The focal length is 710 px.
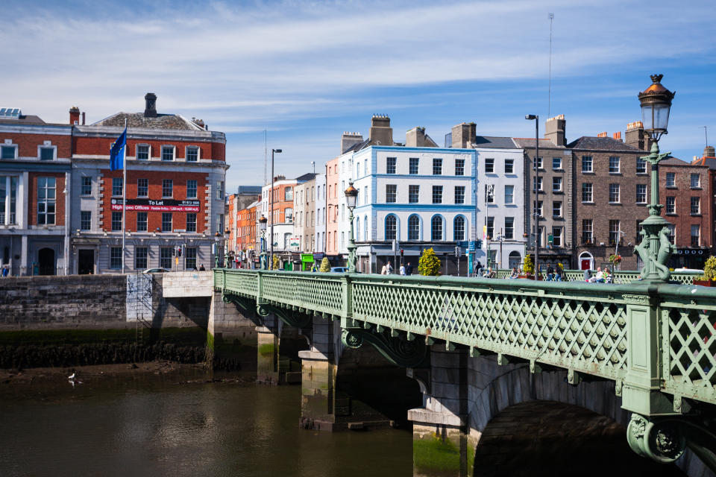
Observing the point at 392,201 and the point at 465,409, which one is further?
the point at 392,201

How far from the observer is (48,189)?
172ft

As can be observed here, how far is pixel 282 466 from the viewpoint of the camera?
71.1 ft

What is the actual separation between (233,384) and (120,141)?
21.8 metres

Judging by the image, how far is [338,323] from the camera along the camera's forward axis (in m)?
23.8

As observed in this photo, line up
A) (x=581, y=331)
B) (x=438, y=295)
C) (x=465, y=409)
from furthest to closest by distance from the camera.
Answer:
(x=465, y=409) > (x=438, y=295) > (x=581, y=331)

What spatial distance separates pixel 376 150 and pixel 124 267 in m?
21.8

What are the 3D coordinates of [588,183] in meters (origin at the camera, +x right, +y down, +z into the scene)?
(19.99, -4.75, 61.59)

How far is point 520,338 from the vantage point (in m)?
10.2

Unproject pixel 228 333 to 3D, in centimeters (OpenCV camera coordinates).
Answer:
(-721, 530, 3962)

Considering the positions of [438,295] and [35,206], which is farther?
[35,206]

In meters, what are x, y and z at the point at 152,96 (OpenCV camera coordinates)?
(-16.92, -11.70, 58.56)

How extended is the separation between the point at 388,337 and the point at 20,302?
95.2 ft

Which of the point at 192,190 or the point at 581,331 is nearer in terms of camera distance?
the point at 581,331

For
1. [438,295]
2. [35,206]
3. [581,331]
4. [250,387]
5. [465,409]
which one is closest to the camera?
[581,331]

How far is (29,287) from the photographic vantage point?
3881 cm

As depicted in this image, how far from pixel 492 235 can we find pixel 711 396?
54.2 metres

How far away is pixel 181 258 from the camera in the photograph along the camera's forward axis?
2136 inches

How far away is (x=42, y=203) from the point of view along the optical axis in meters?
52.3

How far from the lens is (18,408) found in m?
29.0

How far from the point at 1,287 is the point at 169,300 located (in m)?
8.89

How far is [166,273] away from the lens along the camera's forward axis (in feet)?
137

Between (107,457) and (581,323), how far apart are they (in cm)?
1849
